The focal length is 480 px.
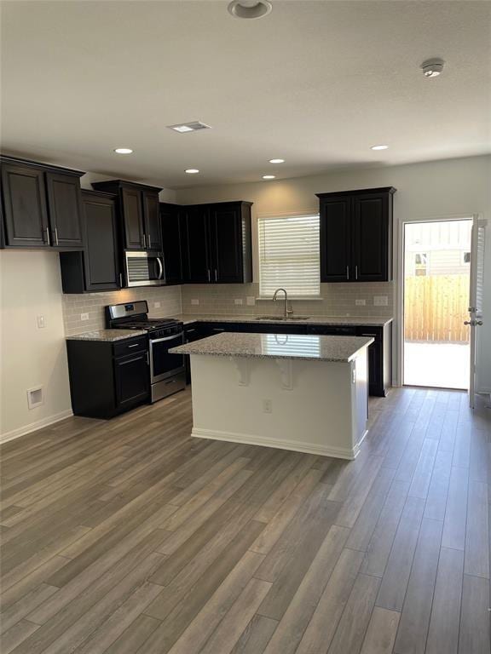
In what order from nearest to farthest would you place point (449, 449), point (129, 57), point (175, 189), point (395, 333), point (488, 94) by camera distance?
point (129, 57)
point (488, 94)
point (449, 449)
point (395, 333)
point (175, 189)

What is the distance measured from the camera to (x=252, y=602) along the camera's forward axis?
2.31 m

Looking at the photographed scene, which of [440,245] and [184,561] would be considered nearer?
[184,561]

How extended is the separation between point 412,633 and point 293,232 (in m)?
5.17

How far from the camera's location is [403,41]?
8.01 feet

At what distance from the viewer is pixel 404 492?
10.9 ft

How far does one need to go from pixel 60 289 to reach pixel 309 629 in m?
4.19

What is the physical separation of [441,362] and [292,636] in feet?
19.7

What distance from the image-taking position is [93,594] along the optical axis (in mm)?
2402

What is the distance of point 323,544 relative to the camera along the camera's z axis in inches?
109

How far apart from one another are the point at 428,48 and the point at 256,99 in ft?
3.71

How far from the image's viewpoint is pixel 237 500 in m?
3.31

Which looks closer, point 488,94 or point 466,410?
point 488,94

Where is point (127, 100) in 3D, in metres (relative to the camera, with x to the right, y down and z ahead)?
(-0.77, -1.49, 3.14)

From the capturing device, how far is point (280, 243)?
6.64 m

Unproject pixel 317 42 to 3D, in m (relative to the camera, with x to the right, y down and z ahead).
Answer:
(0.36, -1.43, 2.41)

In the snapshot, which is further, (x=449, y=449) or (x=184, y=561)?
(x=449, y=449)

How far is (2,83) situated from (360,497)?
3.43m

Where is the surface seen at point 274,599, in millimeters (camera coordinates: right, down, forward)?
(143, 1321, 2330)

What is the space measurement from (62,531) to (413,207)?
5004 millimetres

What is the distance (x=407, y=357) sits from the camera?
7637mm

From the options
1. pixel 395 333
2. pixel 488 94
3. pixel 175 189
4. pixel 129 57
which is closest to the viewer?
pixel 129 57

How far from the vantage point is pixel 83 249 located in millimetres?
4996
